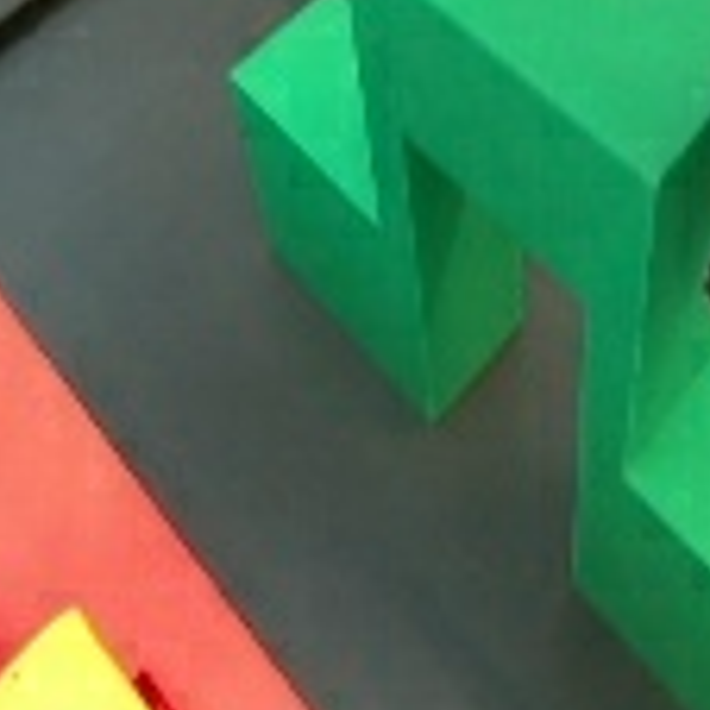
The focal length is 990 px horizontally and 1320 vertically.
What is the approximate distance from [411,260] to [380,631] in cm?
5.8

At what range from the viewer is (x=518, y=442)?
218mm

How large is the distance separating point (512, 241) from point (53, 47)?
0.522 ft

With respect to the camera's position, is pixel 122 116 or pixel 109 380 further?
pixel 122 116

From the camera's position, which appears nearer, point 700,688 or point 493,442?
point 700,688

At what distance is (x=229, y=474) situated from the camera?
0.225m

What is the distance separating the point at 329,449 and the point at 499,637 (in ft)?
0.165

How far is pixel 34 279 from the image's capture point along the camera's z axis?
0.849 feet

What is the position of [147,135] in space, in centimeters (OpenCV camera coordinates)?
(-5.6, -4.6, 27.6)

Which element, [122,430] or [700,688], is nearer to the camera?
[700,688]

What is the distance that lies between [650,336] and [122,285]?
152 mm

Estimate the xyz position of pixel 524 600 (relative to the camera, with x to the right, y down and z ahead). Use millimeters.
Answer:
(35, 37, 202)

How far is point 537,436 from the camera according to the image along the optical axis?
218 mm

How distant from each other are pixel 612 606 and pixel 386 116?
8.5cm

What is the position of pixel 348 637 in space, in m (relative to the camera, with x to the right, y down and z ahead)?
(-0.001, 0.043, 0.205)

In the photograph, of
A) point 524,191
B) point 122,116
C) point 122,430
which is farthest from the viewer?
point 122,116

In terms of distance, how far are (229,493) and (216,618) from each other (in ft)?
0.237

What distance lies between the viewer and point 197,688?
0.147 m

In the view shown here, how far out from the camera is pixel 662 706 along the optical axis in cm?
18.8

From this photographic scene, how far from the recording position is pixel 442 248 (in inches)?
7.54

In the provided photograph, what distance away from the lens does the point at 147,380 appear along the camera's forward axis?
240mm

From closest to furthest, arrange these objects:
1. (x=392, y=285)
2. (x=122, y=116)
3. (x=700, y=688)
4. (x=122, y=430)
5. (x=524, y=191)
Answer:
(x=524, y=191), (x=700, y=688), (x=392, y=285), (x=122, y=430), (x=122, y=116)

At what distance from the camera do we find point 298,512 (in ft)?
0.718
